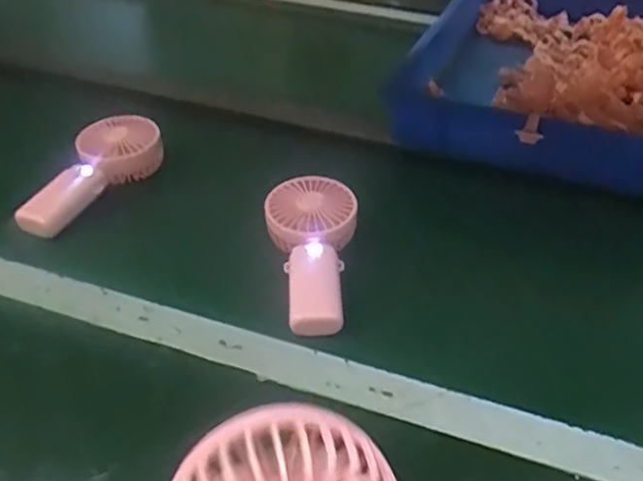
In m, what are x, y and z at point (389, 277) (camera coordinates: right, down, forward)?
(0.066, 0.036, 0.640)

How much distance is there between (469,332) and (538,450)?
183 mm

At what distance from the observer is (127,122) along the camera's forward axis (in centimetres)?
74.0

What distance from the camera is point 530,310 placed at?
0.639 metres

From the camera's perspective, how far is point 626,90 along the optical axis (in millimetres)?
818

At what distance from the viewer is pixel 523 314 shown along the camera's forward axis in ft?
2.094

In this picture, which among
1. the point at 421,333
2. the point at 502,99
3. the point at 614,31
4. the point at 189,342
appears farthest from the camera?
the point at 614,31

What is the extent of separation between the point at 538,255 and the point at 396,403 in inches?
9.85

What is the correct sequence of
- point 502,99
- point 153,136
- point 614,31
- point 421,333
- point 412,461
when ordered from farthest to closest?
point 614,31, point 502,99, point 153,136, point 421,333, point 412,461

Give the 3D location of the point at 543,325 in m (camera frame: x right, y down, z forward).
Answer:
(0.216, 0.083, 0.633)

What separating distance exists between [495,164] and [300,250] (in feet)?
0.742

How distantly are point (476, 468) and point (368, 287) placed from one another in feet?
0.733

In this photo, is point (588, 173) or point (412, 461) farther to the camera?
point (588, 173)

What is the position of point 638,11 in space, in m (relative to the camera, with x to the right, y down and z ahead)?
(0.488, -0.353, 0.997)

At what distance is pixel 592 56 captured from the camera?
0.905 meters

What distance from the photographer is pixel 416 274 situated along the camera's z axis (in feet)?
2.106

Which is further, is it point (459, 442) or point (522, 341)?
point (522, 341)

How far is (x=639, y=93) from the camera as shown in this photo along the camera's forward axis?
2.543ft

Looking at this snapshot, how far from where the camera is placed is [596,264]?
0.647 m

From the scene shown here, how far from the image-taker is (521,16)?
40.73 inches

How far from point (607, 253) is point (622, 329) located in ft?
0.252

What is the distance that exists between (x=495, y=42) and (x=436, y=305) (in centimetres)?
59.1

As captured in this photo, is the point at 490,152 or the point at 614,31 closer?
the point at 490,152
